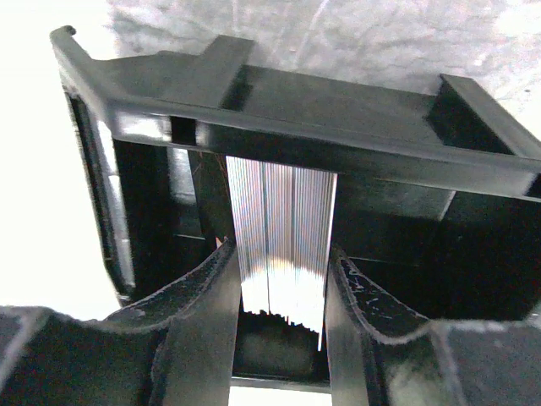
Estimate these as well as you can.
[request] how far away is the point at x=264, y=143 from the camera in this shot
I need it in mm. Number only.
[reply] 81
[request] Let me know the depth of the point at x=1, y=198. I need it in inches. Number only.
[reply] 8.2
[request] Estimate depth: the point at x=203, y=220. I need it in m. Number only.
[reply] 0.180
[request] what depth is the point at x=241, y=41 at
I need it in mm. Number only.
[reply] 144
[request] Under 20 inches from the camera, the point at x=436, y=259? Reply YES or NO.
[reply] YES
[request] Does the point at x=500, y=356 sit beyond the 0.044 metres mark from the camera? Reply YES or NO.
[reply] NO
